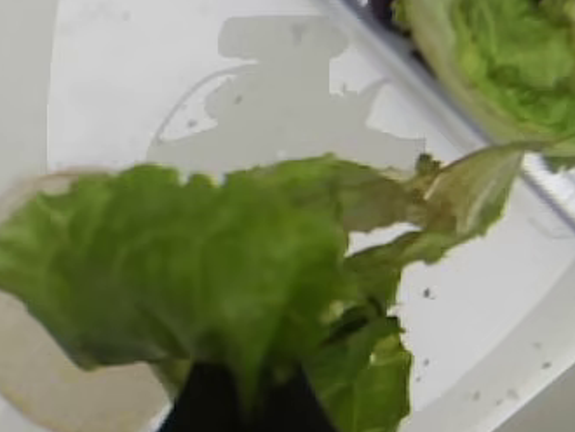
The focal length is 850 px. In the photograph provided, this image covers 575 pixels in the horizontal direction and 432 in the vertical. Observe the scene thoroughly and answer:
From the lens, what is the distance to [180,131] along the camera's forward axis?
0.898 ft

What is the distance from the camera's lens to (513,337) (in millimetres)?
288

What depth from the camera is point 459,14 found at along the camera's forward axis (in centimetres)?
24.6

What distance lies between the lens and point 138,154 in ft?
0.90

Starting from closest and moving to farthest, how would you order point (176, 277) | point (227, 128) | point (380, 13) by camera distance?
1. point (176, 277)
2. point (380, 13)
3. point (227, 128)

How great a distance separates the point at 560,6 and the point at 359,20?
5.9cm

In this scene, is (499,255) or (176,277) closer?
(176,277)

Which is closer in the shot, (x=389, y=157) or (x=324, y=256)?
(x=324, y=256)

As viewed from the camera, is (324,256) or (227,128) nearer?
(324,256)

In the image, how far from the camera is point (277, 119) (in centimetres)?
27.3

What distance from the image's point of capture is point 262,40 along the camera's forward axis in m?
0.27

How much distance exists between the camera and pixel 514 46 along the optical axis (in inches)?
9.93

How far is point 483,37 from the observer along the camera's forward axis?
24.9cm

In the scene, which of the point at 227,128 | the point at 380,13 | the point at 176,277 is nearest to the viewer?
the point at 176,277

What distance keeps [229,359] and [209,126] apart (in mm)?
170

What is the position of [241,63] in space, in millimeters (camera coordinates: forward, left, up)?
(269, 15, 49)

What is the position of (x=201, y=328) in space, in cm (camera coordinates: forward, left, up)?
(11.1, 1.1, -1.5)

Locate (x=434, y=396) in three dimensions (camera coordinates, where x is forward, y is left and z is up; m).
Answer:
(0.293, -0.050, -0.061)

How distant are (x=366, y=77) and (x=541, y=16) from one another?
0.05m

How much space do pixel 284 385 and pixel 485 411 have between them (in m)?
0.20

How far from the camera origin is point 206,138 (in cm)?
27.4

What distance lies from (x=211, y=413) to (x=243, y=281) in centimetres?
1.8

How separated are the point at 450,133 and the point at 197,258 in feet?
0.58
